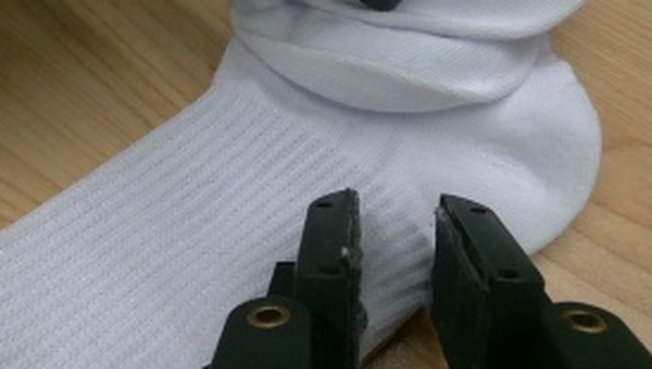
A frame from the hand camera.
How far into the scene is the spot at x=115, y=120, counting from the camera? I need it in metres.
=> About 0.137m.
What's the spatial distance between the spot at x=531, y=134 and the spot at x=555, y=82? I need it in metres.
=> About 0.018m.
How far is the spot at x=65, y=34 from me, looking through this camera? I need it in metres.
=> About 0.154m.
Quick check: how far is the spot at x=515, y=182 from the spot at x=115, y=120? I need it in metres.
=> About 0.099m.
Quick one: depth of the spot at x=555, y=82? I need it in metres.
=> About 0.117m.
